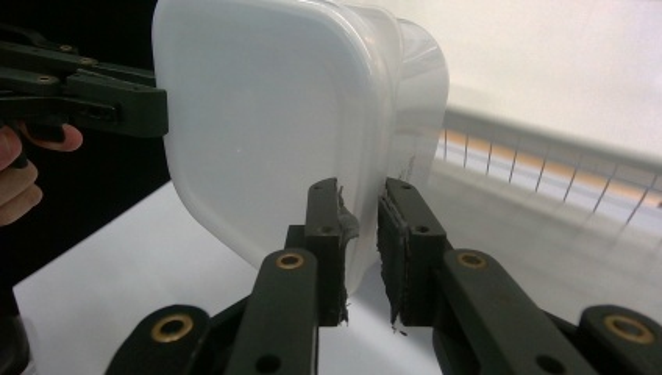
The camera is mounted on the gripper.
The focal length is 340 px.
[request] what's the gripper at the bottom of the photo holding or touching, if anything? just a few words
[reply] the edge of a white plastic container
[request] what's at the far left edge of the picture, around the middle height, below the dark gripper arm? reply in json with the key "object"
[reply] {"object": "a person's fingers"}
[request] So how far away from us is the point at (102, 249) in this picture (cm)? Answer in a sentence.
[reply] The estimated depth of the point at (102, 249) from the camera is 43.6 cm.
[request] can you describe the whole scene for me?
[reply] a dark two-fingered gripper reaches in from the bottom towards a translucent white plastic item standing on its side over a white surface. another dark gripper comes in from the left, with a person's fingers visible beneath it. there's a pale panel and a strip of thin wire bars on the right, and the upper left background is black.
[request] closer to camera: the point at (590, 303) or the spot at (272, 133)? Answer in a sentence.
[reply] Between the point at (590, 303) and the spot at (272, 133), the one closer to the camera is the spot at (272, 133).
